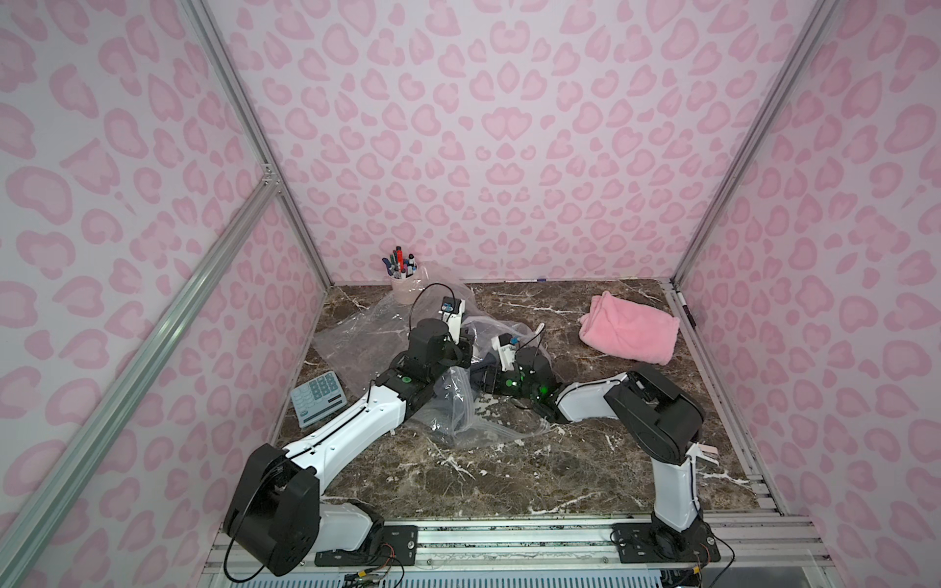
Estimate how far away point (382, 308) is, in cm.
106.7
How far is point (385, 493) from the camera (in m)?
0.819
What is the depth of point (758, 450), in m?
0.922
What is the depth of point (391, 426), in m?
0.571
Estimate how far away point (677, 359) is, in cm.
104.1
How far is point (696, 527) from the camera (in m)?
0.653
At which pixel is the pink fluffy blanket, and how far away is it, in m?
(620, 328), 1.062 m
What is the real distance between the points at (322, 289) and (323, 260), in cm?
11.0
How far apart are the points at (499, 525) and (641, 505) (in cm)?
31.3
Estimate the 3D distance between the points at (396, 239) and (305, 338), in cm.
42.2
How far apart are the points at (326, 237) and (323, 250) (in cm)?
5.3
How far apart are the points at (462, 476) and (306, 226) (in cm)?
83.2
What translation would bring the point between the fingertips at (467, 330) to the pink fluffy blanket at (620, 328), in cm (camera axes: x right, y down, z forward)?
43.4, 0.5, 22.2
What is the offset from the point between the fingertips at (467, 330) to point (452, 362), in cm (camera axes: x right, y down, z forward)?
-2.0, 5.4, -15.7
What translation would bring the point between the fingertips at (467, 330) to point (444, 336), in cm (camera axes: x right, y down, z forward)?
-3.0, 0.3, -20.2
